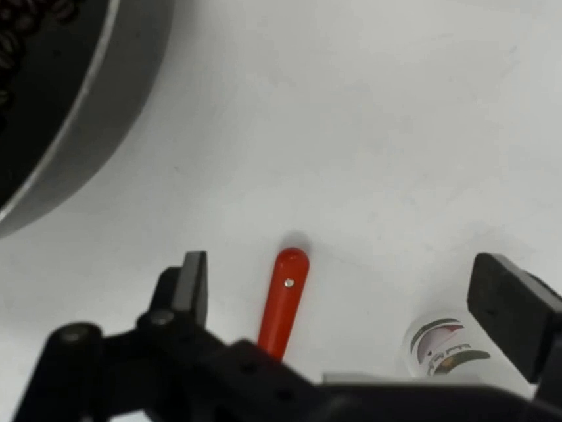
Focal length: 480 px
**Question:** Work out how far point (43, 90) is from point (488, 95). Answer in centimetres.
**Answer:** 22.0 centimetres

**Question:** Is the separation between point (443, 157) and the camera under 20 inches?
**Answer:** Yes

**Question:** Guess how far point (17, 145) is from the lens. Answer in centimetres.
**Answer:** 24.0 centimetres

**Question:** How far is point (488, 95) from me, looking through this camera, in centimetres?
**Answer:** 24.0 centimetres

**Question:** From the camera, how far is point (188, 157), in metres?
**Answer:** 0.247 metres

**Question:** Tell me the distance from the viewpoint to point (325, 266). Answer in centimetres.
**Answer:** 25.8 centimetres

